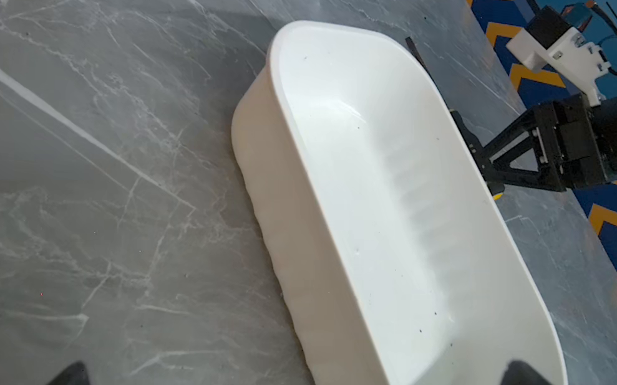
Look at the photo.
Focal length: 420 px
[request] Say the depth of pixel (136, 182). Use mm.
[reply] 207 mm
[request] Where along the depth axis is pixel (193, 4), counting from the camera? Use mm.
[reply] 277 mm
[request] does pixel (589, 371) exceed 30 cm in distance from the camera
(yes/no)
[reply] Yes
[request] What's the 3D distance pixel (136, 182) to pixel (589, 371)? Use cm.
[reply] 46.6 cm
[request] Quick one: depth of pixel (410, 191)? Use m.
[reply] 0.339 m
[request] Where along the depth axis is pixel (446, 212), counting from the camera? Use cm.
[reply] 32.5 cm
